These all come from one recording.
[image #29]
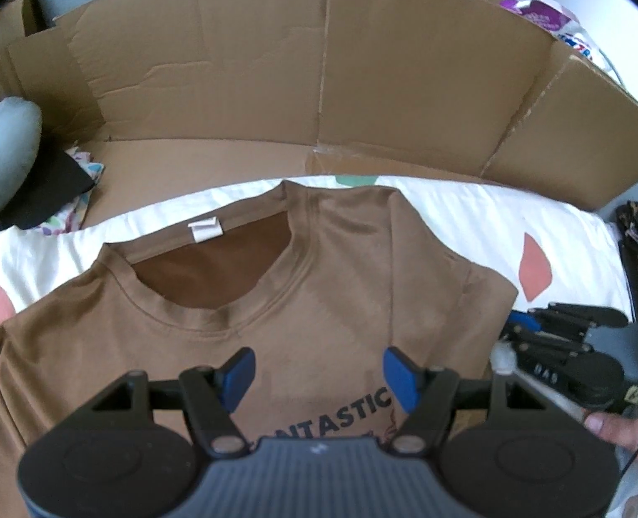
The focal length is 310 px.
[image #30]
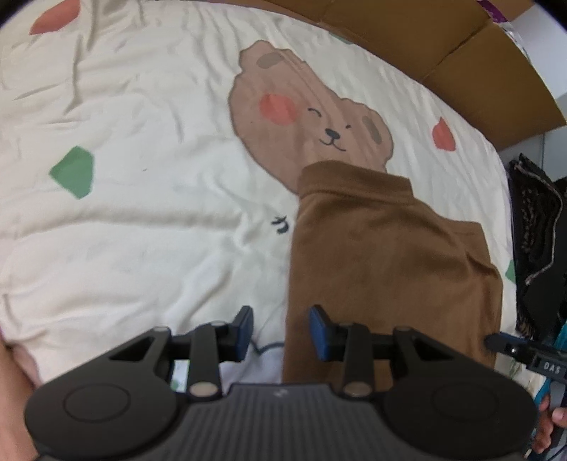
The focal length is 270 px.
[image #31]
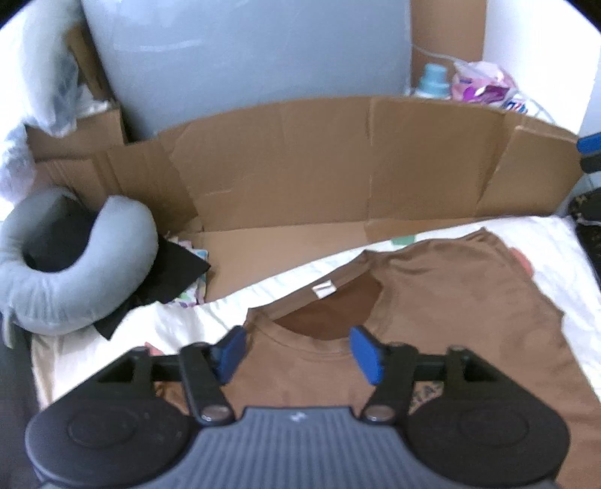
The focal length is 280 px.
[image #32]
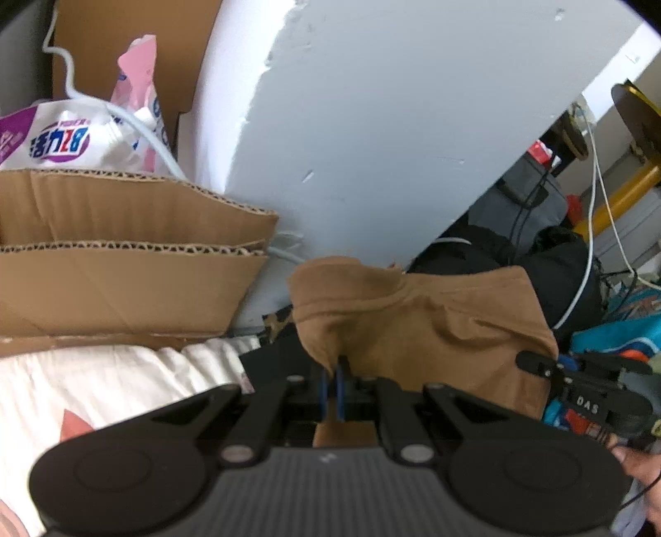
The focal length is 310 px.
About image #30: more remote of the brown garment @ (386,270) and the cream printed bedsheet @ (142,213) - the brown garment
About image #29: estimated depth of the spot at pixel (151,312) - 21.7 cm
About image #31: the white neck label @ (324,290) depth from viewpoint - 36.6 cm
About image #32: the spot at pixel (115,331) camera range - 25.7 cm
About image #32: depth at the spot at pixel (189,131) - 35.5 cm
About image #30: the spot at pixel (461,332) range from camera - 23.1 cm
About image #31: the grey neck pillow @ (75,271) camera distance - 27.4 cm
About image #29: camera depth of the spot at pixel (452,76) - 23.8 cm
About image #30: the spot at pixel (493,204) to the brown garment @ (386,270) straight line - 31.8 cm
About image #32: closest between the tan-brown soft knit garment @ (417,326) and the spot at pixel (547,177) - the tan-brown soft knit garment @ (417,326)
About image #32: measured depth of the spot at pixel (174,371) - 27.1 cm
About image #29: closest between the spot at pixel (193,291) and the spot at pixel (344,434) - the spot at pixel (344,434)
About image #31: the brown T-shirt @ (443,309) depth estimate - 33.0 cm
